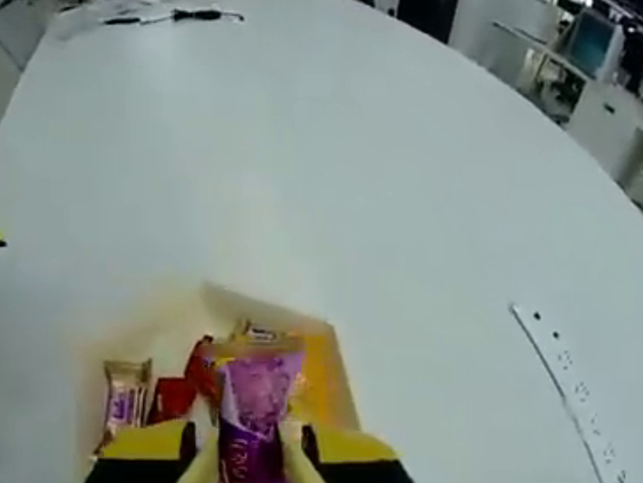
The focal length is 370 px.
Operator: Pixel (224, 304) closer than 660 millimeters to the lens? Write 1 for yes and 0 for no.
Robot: 1
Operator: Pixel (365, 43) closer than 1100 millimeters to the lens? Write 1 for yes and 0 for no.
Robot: 1
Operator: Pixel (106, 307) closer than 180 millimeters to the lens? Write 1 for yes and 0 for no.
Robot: 0
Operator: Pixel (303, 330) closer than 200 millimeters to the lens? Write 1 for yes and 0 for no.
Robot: 0
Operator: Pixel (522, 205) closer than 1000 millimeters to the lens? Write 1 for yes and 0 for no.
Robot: 1
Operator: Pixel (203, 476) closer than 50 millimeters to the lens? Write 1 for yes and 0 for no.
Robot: 0
